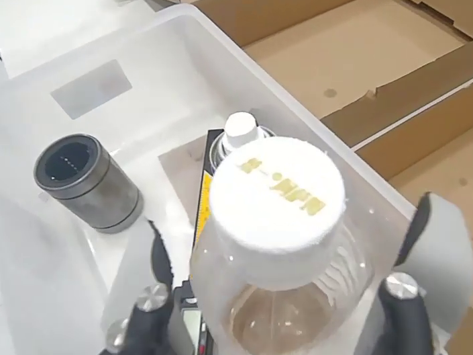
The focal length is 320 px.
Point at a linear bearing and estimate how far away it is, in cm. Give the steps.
Location: (87, 181)
Endpoints: (69, 210), (112, 158)
Apparent size = √((112 - 69)² + (210 - 158)²) = 67 px
Physical size ≈ 5.0 cm
Distance = focal length · physical size / apparent size = 320 · 5.0 / 67 = 23.9 cm
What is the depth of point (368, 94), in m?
0.256
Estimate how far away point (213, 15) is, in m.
0.353
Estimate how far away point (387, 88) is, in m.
0.261
